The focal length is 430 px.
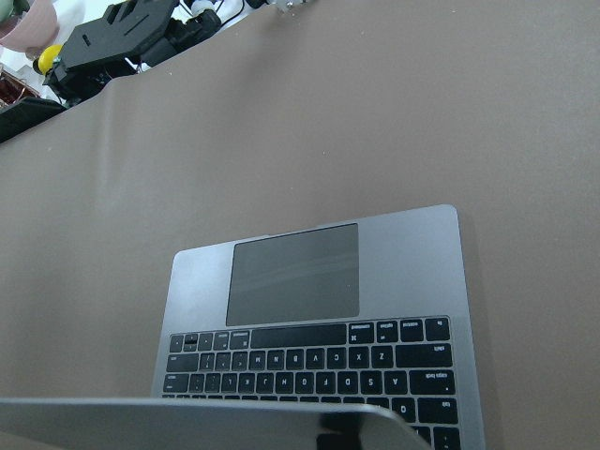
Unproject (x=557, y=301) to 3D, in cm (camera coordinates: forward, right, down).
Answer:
(29.9, 17.7, 5.4)

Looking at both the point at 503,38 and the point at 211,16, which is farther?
the point at 211,16

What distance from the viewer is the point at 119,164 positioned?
624 millimetres

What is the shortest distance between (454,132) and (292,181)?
165 millimetres

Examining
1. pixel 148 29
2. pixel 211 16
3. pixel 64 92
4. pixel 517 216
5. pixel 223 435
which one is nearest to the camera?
pixel 223 435

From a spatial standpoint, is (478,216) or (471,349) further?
(478,216)

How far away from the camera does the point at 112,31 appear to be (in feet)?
2.433

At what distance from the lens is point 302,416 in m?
0.127

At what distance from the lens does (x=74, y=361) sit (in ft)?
1.671

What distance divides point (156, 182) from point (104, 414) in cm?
43.8

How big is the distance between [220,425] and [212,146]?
433 mm

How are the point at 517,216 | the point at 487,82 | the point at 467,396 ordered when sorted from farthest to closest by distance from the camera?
the point at 487,82
the point at 517,216
the point at 467,396

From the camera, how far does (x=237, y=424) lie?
0.477ft

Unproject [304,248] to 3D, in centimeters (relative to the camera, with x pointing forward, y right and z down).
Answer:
(40.7, 0.3, 2.4)

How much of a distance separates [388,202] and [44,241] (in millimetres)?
525

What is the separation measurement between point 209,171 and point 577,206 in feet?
1.247

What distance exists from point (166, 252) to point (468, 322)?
341 mm

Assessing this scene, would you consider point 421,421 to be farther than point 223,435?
Yes

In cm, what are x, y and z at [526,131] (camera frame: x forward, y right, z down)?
(35.7, 18.6, -7.6)

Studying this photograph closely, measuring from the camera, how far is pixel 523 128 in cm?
35.9

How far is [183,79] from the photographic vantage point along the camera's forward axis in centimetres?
63.2

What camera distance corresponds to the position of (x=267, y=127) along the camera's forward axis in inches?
19.97

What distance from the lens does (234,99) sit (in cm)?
55.6
